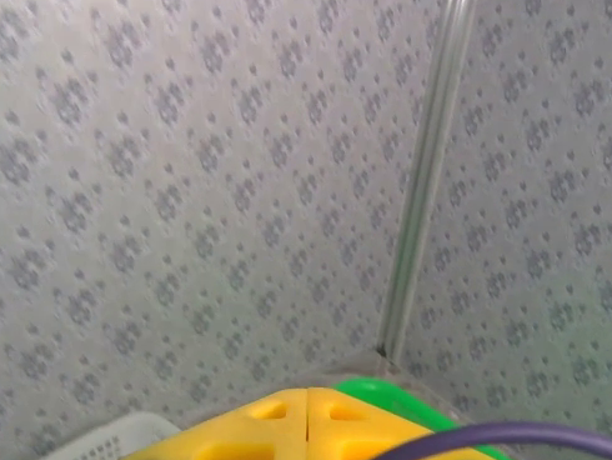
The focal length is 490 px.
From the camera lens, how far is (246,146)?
0.692 m

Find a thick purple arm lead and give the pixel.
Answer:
[543,435]

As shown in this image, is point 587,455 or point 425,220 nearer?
point 587,455

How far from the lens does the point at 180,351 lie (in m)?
0.745

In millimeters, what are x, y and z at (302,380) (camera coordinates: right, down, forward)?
(-6, 282, 915)

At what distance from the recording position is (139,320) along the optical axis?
0.684m

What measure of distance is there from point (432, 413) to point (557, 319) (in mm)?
253

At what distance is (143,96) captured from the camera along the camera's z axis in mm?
582

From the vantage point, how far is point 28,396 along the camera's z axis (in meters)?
0.622

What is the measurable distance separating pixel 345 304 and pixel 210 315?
293 mm

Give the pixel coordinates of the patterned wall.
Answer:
[144, 156]

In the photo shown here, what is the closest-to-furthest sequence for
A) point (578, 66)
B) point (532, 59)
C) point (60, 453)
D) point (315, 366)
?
1. point (60, 453)
2. point (578, 66)
3. point (532, 59)
4. point (315, 366)

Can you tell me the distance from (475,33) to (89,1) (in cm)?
59.9

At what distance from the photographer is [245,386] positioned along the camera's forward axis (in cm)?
85.5

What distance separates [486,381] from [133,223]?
26.32 inches

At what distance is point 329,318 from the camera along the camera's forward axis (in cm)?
93.0

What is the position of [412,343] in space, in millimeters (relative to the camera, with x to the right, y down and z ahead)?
(221, 234, 1016)

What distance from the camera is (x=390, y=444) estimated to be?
0.071 m

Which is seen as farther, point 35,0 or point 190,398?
point 190,398
